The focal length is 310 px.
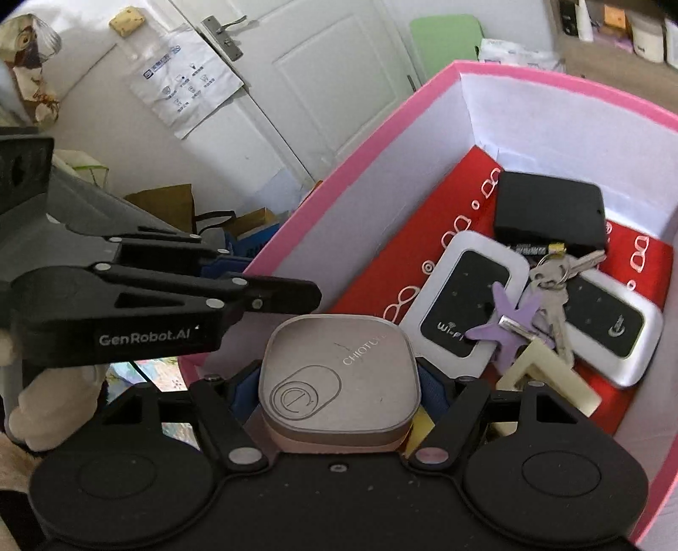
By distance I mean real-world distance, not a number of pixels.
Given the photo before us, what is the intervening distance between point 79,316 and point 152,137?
104.5cm

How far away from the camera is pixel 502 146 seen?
0.710 feet

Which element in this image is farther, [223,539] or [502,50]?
[502,50]

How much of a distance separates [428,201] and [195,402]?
19.5 centimetres

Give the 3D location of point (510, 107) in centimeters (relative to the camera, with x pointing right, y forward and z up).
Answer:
(13.3, 18.2, 14.0)

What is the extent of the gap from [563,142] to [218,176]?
1.087m

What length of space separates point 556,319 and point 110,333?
192 millimetres

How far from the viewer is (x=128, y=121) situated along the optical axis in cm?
72.9

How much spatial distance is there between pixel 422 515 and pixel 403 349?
7.8cm

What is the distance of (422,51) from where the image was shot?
44.91 inches

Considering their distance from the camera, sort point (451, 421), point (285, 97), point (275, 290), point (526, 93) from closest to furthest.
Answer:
1. point (451, 421)
2. point (275, 290)
3. point (526, 93)
4. point (285, 97)

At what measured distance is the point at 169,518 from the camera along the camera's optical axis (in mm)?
35

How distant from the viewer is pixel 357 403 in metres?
0.099

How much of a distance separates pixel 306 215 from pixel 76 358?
0.415 feet

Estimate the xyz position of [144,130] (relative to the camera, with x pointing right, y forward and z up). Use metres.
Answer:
(-0.618, 0.782, 0.517)

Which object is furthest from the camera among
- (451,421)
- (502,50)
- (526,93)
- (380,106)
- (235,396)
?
(380,106)

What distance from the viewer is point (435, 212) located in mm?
208

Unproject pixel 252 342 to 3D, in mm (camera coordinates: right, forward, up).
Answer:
(-45, 165, -28)

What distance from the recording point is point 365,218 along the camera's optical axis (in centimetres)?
18.6

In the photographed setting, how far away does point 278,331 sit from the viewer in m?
0.124

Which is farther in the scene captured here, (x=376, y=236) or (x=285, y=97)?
(x=285, y=97)

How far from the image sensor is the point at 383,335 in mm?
122

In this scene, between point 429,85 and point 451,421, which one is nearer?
point 451,421
